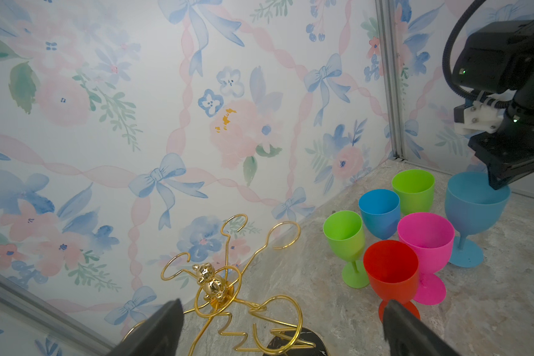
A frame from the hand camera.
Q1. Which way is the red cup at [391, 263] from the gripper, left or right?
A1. right

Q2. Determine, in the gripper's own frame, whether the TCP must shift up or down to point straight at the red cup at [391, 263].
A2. down

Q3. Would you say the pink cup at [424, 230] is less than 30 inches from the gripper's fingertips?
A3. yep

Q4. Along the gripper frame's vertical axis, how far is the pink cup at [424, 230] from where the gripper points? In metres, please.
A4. 0.156 metres down

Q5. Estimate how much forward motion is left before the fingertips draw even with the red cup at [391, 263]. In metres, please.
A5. 0.230 metres

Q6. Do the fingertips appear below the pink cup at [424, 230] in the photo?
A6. yep

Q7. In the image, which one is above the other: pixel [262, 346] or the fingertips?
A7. the fingertips

